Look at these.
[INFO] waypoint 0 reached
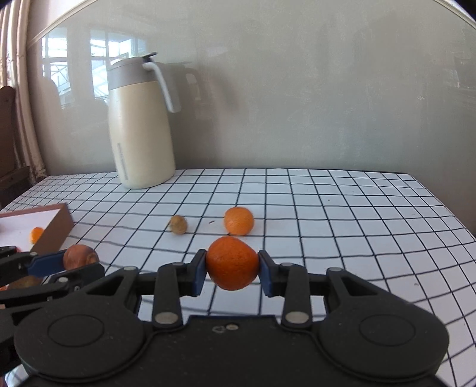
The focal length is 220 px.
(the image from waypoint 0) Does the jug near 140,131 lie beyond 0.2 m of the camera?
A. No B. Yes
B. Yes
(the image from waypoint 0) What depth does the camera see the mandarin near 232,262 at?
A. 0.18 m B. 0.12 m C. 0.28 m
B. 0.12 m
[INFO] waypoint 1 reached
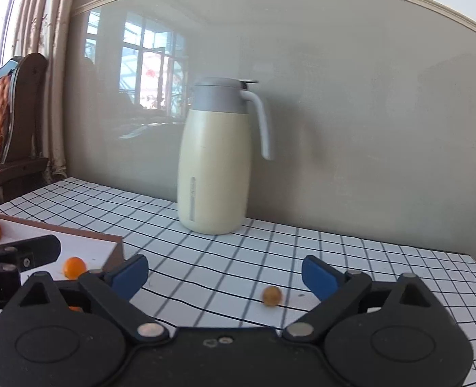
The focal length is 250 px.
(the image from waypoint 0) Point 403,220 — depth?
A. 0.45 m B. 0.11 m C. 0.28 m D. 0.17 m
C. 0.28 m
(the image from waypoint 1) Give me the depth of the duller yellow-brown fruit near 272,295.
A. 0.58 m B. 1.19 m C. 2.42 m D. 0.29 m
D. 0.29 m
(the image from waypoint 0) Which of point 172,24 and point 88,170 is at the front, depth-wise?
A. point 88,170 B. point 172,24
B. point 172,24
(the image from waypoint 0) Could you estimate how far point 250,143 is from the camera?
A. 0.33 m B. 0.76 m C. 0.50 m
C. 0.50 m
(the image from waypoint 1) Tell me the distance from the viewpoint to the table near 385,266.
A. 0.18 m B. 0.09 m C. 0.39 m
C. 0.39 m
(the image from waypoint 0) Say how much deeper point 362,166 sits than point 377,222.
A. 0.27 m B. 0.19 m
B. 0.19 m
